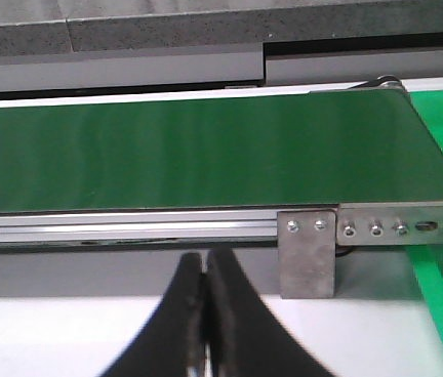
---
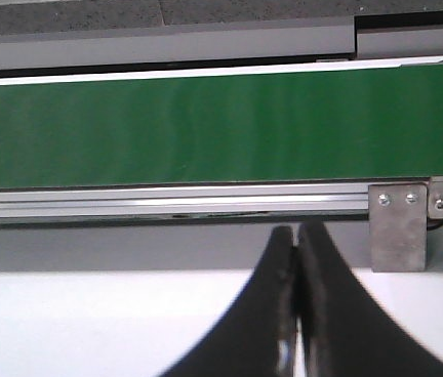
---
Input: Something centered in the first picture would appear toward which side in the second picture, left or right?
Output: Right
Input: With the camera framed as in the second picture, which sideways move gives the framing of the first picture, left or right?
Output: Right
